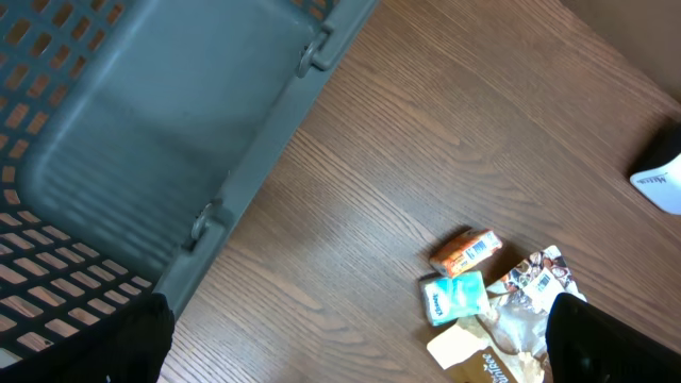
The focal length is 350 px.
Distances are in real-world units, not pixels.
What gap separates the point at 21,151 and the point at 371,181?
39.3 centimetres

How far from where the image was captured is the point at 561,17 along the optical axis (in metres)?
0.487

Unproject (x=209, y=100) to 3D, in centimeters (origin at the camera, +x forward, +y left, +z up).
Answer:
(41.3, 16.0, 11.1)

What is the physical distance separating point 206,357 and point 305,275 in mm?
158

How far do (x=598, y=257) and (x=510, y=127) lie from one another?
0.220 meters

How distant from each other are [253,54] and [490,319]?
1.455 feet

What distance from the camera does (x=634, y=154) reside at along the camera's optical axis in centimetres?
48.7

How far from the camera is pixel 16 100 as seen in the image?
334 mm

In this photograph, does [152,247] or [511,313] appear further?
[511,313]

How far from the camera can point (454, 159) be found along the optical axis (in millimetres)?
463

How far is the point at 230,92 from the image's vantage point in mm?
416

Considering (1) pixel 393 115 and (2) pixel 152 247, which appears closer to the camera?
(2) pixel 152 247

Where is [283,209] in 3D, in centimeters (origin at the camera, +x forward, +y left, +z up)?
(44.0, 7.5, -2.0)

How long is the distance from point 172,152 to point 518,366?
0.492 meters

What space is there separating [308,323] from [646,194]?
49.9 cm

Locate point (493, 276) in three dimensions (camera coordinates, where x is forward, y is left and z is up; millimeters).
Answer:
(461, -202, -111)

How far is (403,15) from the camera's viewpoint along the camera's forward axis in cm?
46.6

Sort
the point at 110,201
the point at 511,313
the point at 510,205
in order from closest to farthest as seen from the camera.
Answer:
the point at 110,201
the point at 511,313
the point at 510,205

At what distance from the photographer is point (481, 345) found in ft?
1.355

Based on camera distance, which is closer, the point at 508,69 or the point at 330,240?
the point at 330,240

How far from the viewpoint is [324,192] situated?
445mm

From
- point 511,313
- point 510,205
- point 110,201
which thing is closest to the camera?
point 110,201

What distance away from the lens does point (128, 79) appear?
40.3cm
